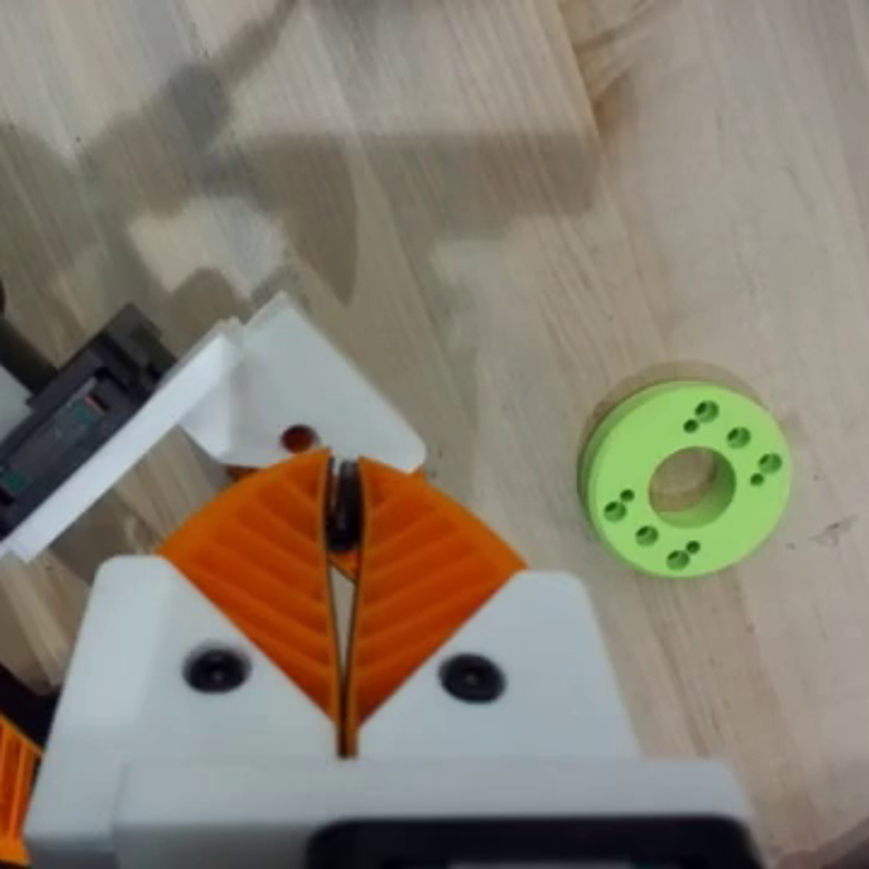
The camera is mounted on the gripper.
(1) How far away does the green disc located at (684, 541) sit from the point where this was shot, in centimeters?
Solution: roughly 39.2 cm
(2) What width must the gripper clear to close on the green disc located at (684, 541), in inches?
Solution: roughly 3.5 in
